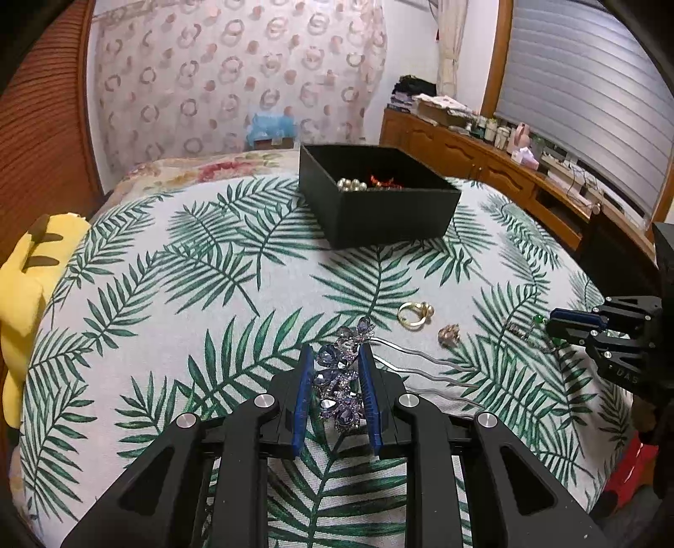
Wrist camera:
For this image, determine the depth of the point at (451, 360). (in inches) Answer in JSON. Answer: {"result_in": 6.1}
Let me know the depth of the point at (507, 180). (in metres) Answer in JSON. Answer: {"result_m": 1.086}
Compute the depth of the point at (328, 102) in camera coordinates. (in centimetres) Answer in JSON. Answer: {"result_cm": 169.7}
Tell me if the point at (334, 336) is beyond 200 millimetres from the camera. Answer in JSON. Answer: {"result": false}
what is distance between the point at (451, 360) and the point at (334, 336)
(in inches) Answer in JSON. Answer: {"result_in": 3.2}
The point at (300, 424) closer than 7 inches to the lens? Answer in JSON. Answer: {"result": true}
